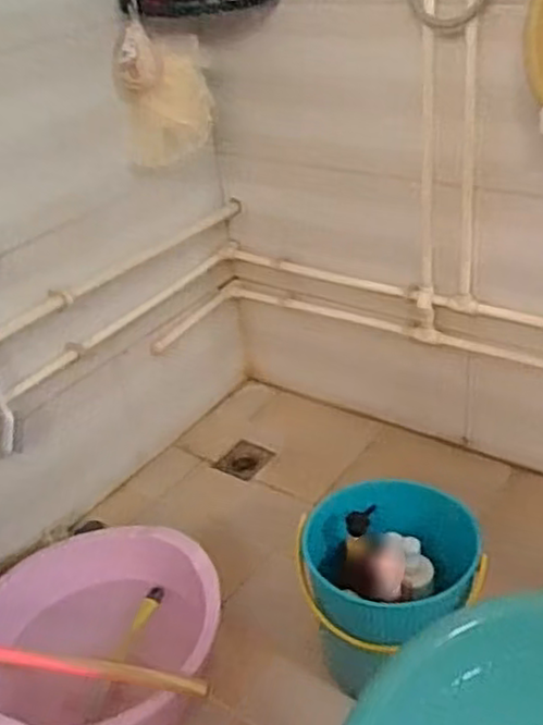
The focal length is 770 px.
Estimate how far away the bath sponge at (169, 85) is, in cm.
143.2
